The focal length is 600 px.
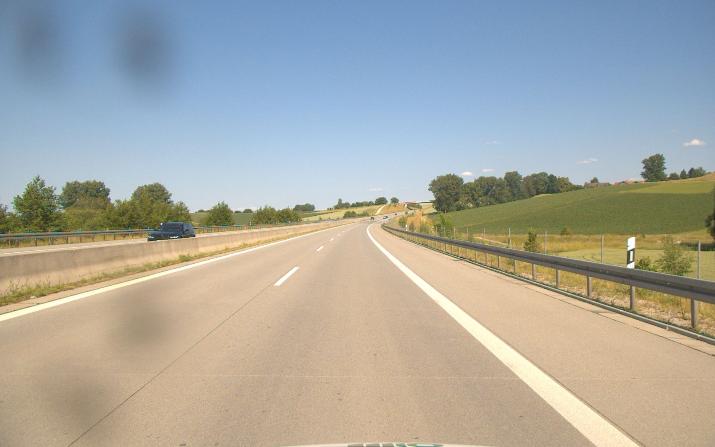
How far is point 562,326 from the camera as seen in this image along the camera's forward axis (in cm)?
912

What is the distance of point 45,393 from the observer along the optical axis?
530 centimetres

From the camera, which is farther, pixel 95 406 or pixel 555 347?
pixel 555 347

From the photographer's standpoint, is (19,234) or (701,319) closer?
(701,319)

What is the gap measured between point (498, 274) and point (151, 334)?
12.8 m

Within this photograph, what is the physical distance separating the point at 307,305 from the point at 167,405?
6.22m

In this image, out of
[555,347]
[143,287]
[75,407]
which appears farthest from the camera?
[143,287]

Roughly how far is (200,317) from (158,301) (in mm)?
2232

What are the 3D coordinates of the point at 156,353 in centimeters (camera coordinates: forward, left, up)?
(709, 243, -150)

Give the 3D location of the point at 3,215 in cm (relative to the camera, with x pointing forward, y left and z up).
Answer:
(4106, 2456, 29)

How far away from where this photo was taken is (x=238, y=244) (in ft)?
113

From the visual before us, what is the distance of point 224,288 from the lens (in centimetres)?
1382

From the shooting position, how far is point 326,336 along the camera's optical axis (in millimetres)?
8186

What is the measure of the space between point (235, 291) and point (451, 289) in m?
4.96

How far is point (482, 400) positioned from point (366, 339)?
294 centimetres

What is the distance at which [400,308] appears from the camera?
10.9m

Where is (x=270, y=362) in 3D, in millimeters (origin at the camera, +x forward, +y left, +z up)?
(6582, 1013, -1486)

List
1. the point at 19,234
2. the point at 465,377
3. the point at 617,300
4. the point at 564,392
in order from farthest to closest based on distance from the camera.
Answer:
the point at 19,234 → the point at 617,300 → the point at 465,377 → the point at 564,392

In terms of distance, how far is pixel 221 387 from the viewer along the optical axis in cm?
553

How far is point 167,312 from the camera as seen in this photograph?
10.1m

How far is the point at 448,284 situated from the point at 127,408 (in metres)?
11.1

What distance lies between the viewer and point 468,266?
70.1ft

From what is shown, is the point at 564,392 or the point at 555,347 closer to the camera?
the point at 564,392
